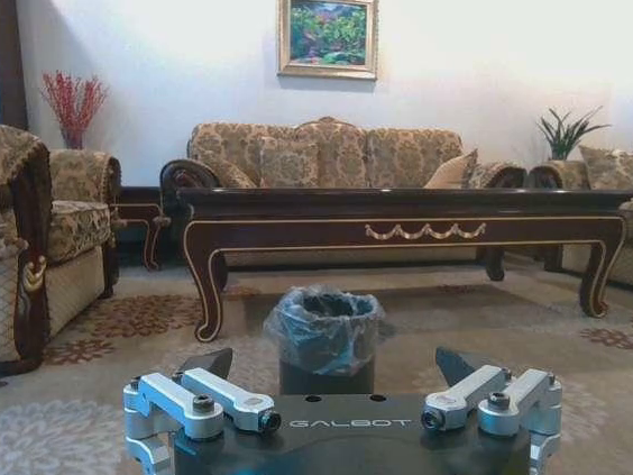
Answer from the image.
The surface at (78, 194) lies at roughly 1.89 m from the camera.
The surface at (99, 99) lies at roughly 3.22 m from the camera.
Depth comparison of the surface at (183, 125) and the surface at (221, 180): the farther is the surface at (183, 125).
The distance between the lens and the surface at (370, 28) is 3.56 m.
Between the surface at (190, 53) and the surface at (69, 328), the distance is 2.44 m.
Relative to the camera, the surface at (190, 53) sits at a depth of 3.34 m.
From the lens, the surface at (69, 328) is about 1.61 m away.
